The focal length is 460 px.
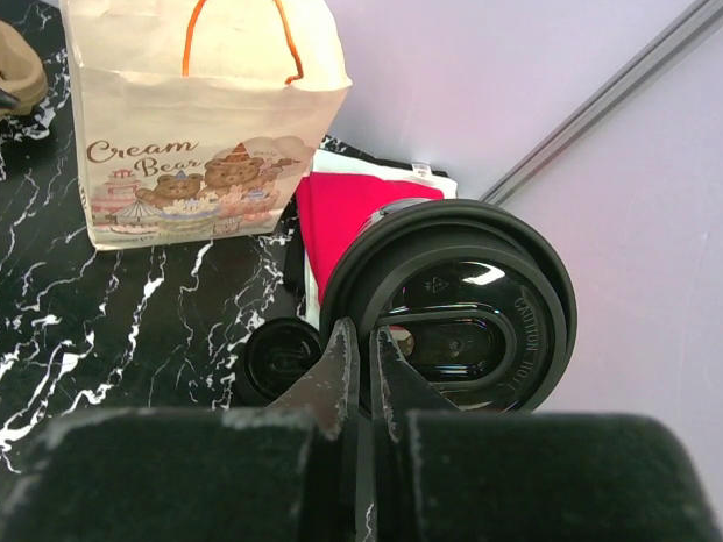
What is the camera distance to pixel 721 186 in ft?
1.35

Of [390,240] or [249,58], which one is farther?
[249,58]

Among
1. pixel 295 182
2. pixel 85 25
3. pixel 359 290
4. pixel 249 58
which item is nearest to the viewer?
pixel 359 290

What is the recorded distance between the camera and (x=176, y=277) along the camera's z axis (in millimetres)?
530

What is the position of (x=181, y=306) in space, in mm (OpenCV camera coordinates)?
(-203, 40, 517)

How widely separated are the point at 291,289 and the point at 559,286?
0.46m

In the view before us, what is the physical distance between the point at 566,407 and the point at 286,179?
391 millimetres

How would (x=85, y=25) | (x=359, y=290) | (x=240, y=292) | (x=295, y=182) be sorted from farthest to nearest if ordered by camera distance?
(x=240, y=292) > (x=295, y=182) > (x=85, y=25) > (x=359, y=290)

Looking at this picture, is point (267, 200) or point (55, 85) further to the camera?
point (55, 85)

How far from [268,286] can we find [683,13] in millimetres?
572

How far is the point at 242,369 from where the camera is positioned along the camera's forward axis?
448mm

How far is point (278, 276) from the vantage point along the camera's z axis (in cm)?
58.5

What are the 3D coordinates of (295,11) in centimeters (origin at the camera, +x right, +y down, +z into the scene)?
(-6.2, -24.3, 42.5)

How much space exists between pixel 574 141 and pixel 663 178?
18.1 centimetres

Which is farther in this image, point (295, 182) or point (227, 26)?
point (295, 182)

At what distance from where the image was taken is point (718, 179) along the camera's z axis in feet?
1.36

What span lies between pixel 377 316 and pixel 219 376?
0.40m

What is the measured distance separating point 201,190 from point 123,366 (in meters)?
0.20

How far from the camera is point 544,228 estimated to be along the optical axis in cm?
62.8

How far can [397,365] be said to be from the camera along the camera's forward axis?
105mm

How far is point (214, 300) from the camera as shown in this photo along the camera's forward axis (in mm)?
536

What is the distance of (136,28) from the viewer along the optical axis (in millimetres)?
395

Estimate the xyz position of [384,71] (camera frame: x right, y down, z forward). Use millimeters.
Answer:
(32, -274, 625)
